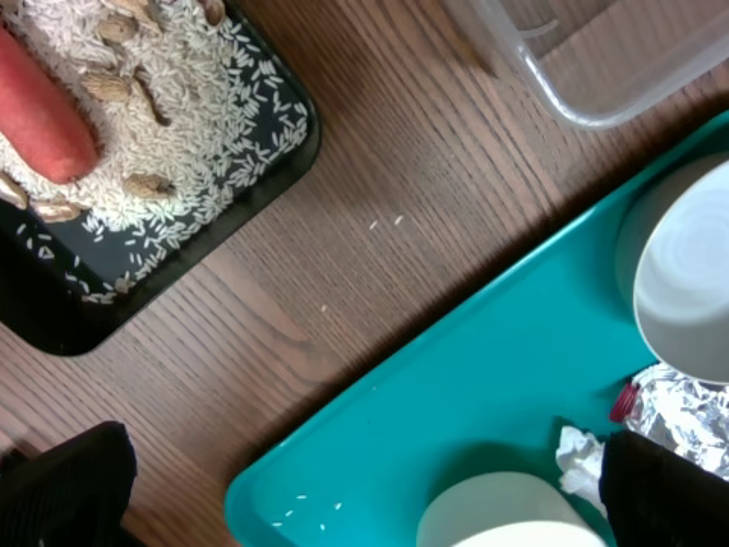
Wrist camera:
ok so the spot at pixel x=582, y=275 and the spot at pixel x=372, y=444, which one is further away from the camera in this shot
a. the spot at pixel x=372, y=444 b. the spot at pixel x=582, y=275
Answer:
a
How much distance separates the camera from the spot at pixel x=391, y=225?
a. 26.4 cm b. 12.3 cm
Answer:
a
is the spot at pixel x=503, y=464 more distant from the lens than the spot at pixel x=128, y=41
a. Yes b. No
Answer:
a
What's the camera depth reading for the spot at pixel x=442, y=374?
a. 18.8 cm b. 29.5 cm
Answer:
b
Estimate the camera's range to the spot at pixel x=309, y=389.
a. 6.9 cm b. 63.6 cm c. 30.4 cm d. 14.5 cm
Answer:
c
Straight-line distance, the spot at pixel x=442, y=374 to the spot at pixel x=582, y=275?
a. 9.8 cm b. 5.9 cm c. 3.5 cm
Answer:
a
